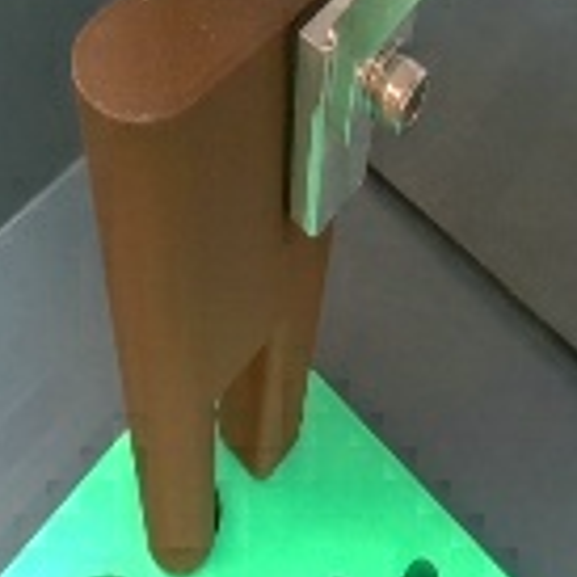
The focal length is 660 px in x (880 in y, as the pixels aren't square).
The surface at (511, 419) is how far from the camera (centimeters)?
30.9 cm
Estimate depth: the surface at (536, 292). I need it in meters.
0.324 m
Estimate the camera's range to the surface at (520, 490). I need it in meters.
0.294 m
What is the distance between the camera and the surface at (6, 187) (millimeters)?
339 mm
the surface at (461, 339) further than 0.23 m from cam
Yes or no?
yes
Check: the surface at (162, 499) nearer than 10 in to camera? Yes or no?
yes
